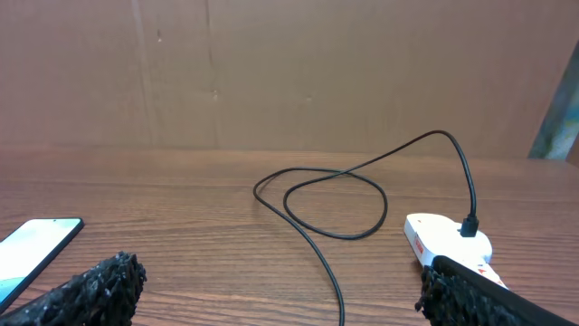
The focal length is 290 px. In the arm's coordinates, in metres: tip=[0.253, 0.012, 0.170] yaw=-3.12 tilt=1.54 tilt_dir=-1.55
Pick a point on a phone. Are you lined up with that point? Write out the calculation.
Phone: pixel (33, 244)
Spot straight below the gripper: below the image
Error right in the image ≈ -0.307 m
Error up in the image ≈ 0.198 m
Image right, in the arm's axes = (cos(yaw), sin(yaw)) = (cos(-3.12), sin(-3.12)) = (-1.000, -0.022)
Image up, in the arm's axes = (-sin(yaw), cos(yaw)) = (0.022, -1.000)
Move = error right * image right + error up * image up = -0.307 * (-1.000, -0.022) + 0.198 * (0.022, -1.000) = (0.311, -0.191) m
New position = tip + move = (0.253, 0.012) + (0.311, -0.191) = (0.564, -0.179) m
Length of the move = sqrt(0.311^2 + (-0.191)^2) = 0.365 m
Lined up (within 0.02 m)? 0.365 >= 0.02, so no
